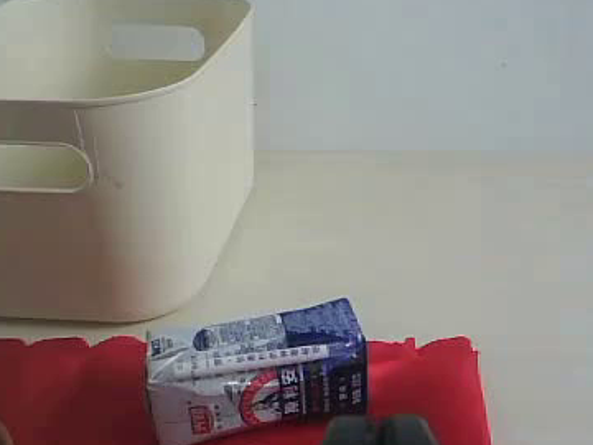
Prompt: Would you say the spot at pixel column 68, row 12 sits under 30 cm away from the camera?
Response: Nope

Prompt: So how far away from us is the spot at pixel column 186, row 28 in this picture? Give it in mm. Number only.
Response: 652

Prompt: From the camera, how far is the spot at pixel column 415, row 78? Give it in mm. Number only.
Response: 670

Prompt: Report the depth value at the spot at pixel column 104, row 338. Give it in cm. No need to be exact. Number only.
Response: 48

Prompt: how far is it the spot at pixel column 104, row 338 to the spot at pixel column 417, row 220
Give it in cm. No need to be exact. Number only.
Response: 24

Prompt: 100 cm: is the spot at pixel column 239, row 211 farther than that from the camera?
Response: Nope

